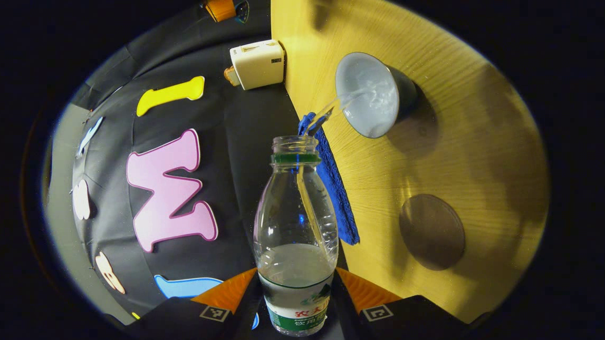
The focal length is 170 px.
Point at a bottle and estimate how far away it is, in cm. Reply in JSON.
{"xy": [295, 222], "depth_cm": 9.6}
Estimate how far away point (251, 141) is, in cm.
46.3
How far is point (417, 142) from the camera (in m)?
0.122
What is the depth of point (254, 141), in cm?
46.5
